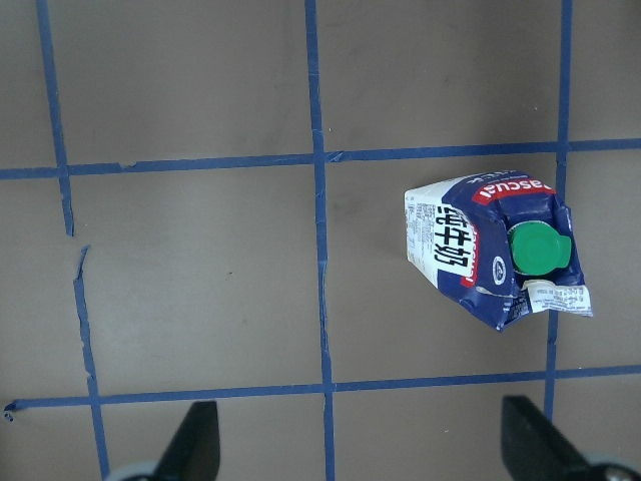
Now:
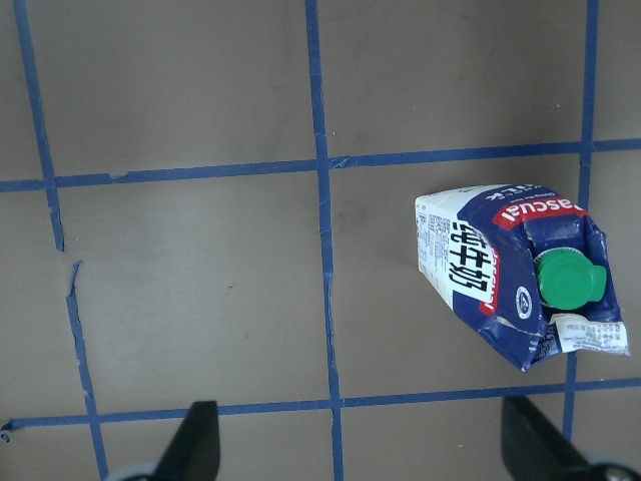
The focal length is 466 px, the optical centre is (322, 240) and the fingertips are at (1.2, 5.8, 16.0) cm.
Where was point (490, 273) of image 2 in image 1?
[470, 249]
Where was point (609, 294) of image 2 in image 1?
[574, 261]
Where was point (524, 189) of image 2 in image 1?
[501, 174]
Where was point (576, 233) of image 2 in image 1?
[545, 209]
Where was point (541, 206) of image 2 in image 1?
[514, 186]
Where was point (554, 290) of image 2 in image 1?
[525, 258]
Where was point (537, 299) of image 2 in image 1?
[510, 264]
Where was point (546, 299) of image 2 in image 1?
[518, 266]
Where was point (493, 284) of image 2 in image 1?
[473, 259]
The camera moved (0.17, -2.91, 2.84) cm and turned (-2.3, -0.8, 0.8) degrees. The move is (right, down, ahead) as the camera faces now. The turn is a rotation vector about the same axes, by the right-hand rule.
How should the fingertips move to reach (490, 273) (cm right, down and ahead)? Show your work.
Match in image 1: (470, 249)
Lens distortion: small
With the camera's turn undone = (470, 249) rotated by (2.3, 0.8, -0.8) degrees = (477, 228)
Parallax in y = 228 - 273 = -45 px
Pixels from centre = 228 - 240 = -12 px
Depth = (focal length * move down - pixels from centre * move ahead) / parallax = (466 * (-2.91) - (-12) * 2.84) / (-45) = (-1356.06 - (-34.08)) / (-45) = -1321.98 / (-45) = 29.4 cm
Right of the camera = (x - centre x) * depth / focal length = (490 - 322) * 29.4 / 466 = 10.6 cm
Down from the camera = (y - centre y) * depth / focal length = (273 - 240) * 29.4 / 466 = 2.1 cm
From the fingertips = (right, down, depth) - fingertips = (10.6, 2.1, 29.4) - (1.2, 5.8, 16.0) = (9.4, -3.7, 13.4) cm
Is that point where the fingertips would close? no
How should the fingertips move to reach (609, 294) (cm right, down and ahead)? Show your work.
Match in image 1: (574, 261)
Lens distortion: small
With the camera's turn undone = (574, 261) rotated by (2.3, 0.8, -0.8) degrees = (582, 239)
Parallax in y = 239 - 294 = -55 px
Pixels from centre = 239 - 240 = -1 px
Depth = (focal length * move down - pixels from centre * move ahead) / parallax = (466 * (-2.91) - (-1) * 2.84) / (-55) = (-1356.06 - (-2.84)) / (-55) = -1353.22 / (-55) = 24.6 cm
Right of the camera = (x - centre x) * depth / focal length = (609 - 322) * 24.6 / 466 = 15.2 cm
Down from the camera = (y - centre y) * depth / focal length = (294 - 240) * 24.6 / 466 = 2.9 cm
From the fingertips = (right, down, depth) - fingertips = (15.2, 2.9, 24.6) - (1.2, 5.8, 16.0) = (14.0, -2.9, 8.6) cm
Is that point where the fingertips would close? no
